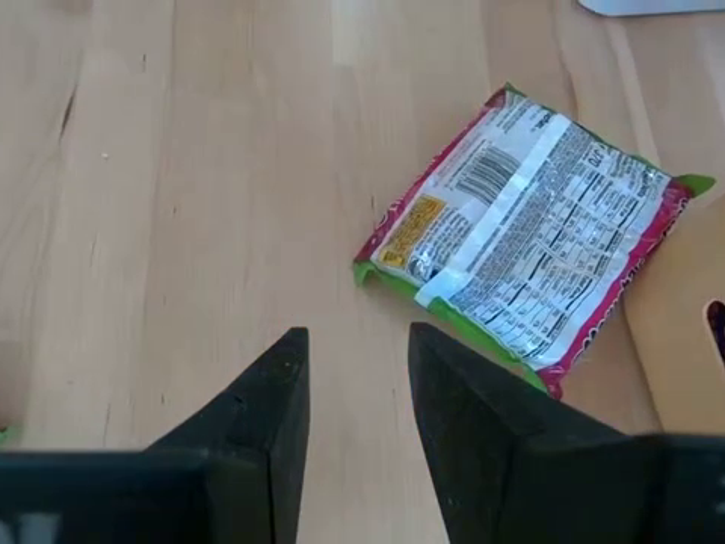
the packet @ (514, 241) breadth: 10.4 cm
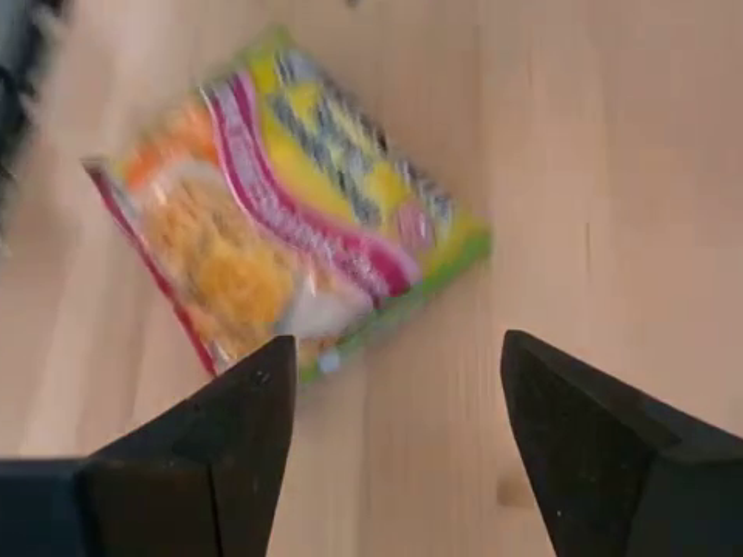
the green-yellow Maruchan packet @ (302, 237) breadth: 9.9 cm
